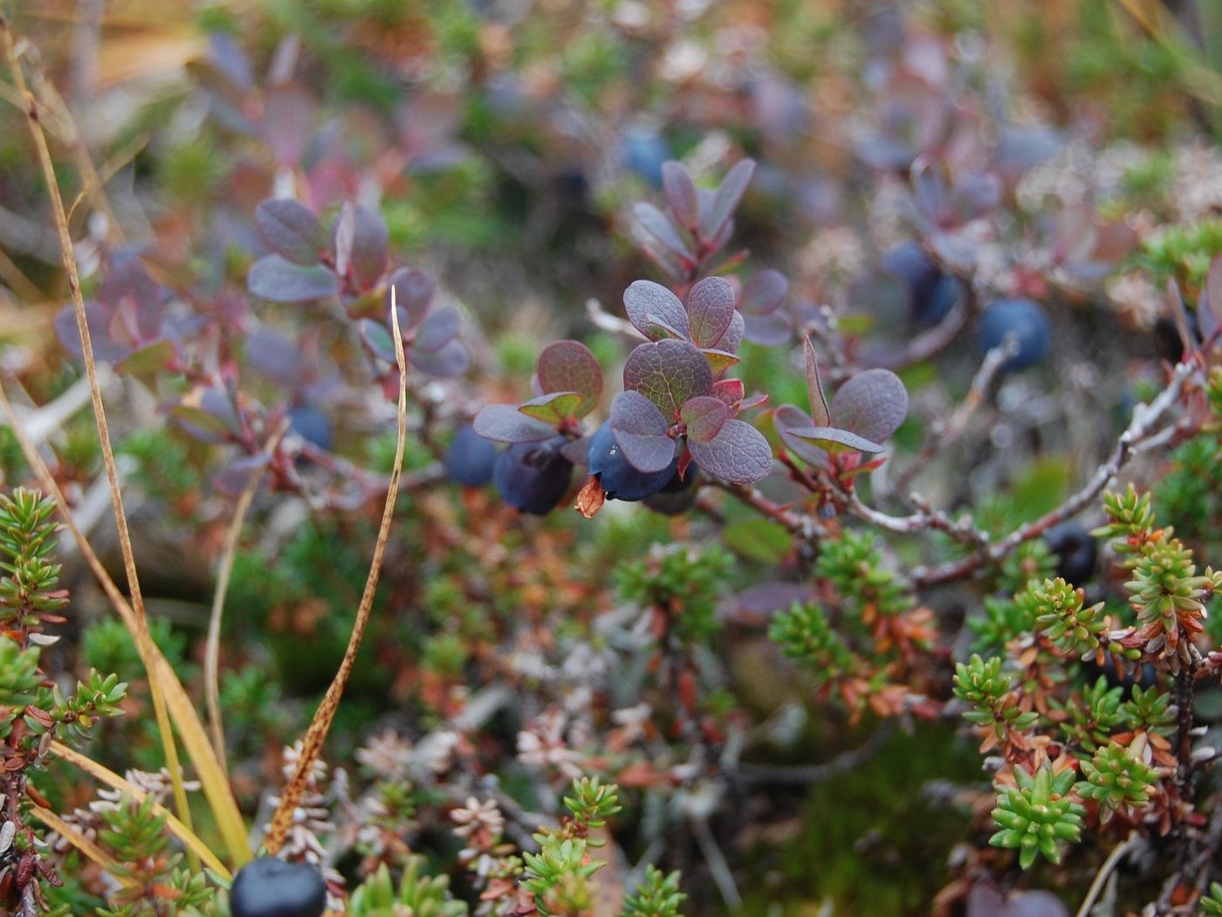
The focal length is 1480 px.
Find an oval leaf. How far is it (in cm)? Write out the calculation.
Pixel: (290, 281)
Opposite edges: (247, 277), (339, 286)
Span in the image = √((339 − 247)² + (286 − 277)²) = 92 px
True span ≈ 1.1 cm
Distance = focal length × true span ÷ span in the image = 1480 × 1.1 ÷ 92 = 17.7 cm
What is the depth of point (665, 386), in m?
0.15
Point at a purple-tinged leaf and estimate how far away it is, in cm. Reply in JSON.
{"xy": [836, 439], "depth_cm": 14.9}
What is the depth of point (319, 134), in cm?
23.5
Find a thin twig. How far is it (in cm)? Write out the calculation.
Pixel: (362, 619)
Opposite edges: (274, 853), (391, 286)
Span in the image = √((391 − 274)² + (853 − 286)²) = 579 px
True span ≈ 6.2 cm
Distance = focal length × true span ÷ span in the image = 1480 × 6.2 ÷ 579 = 15.8 cm
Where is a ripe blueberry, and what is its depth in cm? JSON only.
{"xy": [622, 470], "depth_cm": 14.9}
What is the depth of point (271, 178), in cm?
22.9
